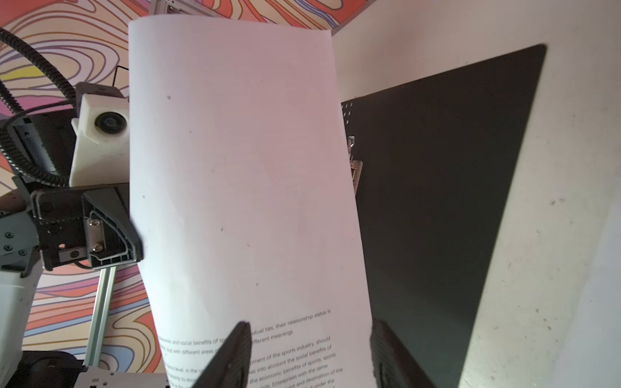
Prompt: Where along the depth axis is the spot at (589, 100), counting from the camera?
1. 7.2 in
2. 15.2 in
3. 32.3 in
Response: 1

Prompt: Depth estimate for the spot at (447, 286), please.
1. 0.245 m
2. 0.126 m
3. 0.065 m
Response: 1

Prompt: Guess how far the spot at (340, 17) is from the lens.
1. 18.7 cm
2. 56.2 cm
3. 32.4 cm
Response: 2

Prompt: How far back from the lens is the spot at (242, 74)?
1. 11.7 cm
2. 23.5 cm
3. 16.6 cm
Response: 3

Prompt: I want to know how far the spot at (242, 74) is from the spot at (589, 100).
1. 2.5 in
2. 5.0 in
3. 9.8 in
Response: 3

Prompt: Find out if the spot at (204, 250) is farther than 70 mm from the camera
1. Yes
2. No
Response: 1

